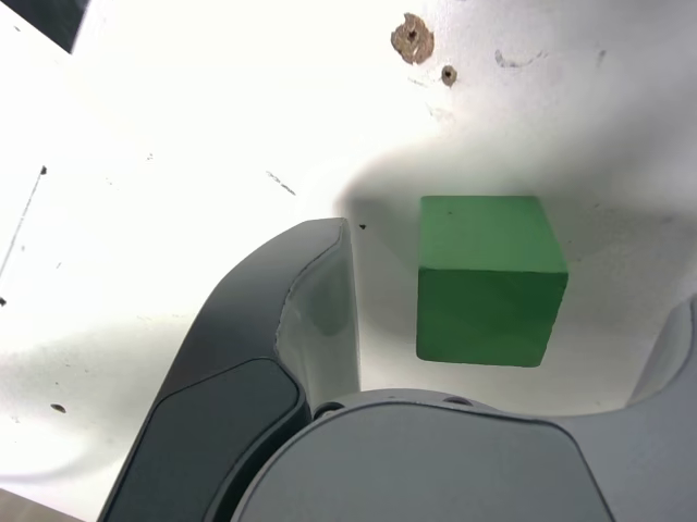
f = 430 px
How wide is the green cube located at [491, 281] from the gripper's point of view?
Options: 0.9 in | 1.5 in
1.5 in
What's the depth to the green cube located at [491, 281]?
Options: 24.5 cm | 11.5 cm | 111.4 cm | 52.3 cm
11.5 cm
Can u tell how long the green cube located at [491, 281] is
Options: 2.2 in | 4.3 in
2.2 in
